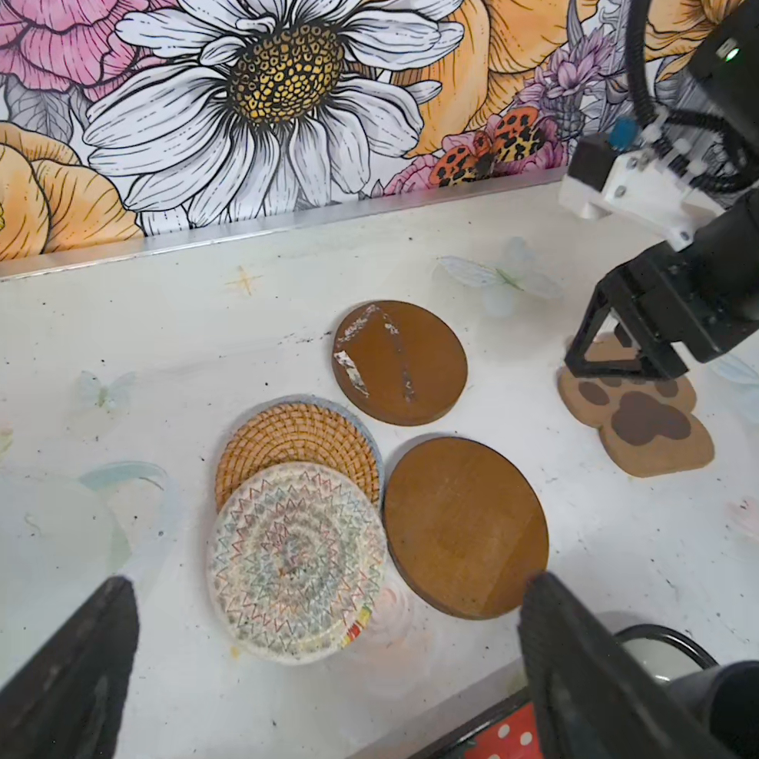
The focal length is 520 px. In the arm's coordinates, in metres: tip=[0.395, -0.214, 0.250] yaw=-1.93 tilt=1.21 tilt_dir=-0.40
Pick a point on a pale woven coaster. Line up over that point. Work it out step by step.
Pale woven coaster: pixel (296, 561)
Going straight down, the gripper lands at: (279, 751)
Gap right in the image ≈ 0.004 m
Gap up in the image ≈ 0.083 m
Image right, in the arm's axes = (cos(yaw), sin(yaw)) = (cos(-1.93), sin(-1.93)) = (-0.352, -0.936)
Image up, in the arm's axes = (-sin(yaw), cos(yaw)) = (0.936, -0.352)
Move = gap right * image right + gap up * image up = 0.004 * (-0.352, -0.936) + 0.083 * (0.936, -0.352) = (0.076, -0.033) m
New position = tip + move = (0.395, -0.214) + (0.076, -0.033) = (0.471, -0.247) m
Length of the move = sqrt(0.076^2 + (-0.033)^2) = 0.083 m
Lined up already (within 0.02 m)? 0.083 >= 0.02, so no
